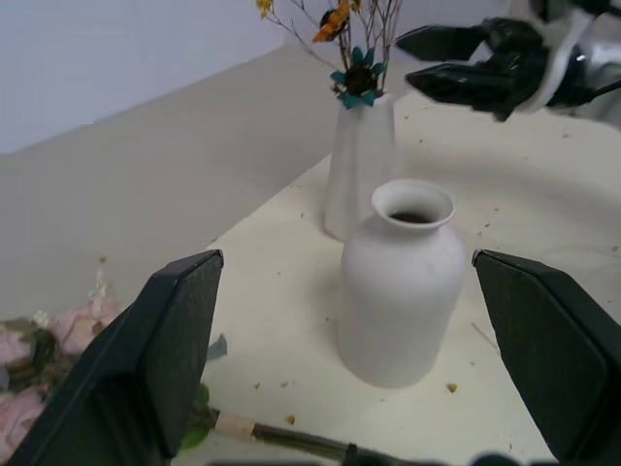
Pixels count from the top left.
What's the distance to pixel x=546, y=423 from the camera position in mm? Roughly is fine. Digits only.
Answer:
74
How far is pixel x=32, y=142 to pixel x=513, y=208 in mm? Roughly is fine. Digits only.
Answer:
665
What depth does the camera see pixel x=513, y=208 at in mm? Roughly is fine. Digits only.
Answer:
429
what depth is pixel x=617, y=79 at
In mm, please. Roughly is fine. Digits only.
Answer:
284
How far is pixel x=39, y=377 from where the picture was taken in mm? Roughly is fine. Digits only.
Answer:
215
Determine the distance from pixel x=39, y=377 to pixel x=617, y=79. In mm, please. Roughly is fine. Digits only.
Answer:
440
